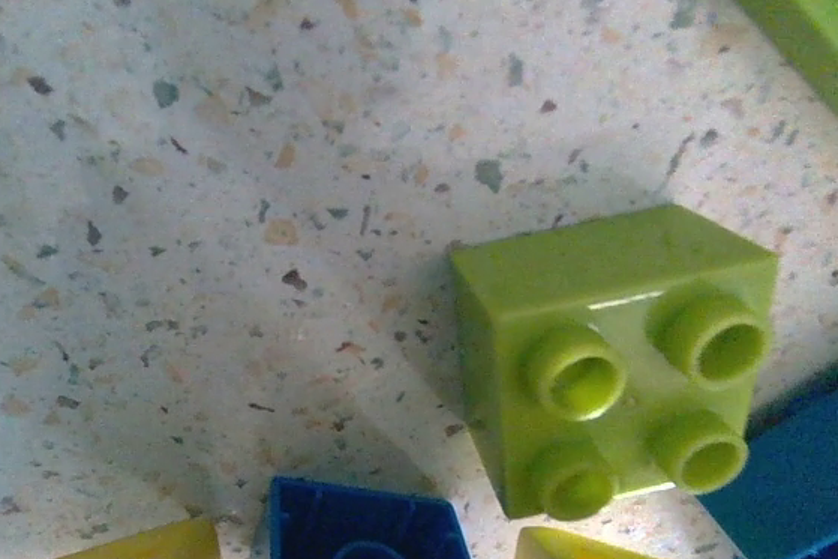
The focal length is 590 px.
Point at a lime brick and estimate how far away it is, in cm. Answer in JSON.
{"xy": [616, 334], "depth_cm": 6.3}
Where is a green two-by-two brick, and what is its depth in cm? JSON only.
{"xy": [796, 12], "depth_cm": 6.0}
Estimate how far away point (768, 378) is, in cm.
9.4
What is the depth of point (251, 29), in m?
0.061
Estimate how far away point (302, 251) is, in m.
0.074
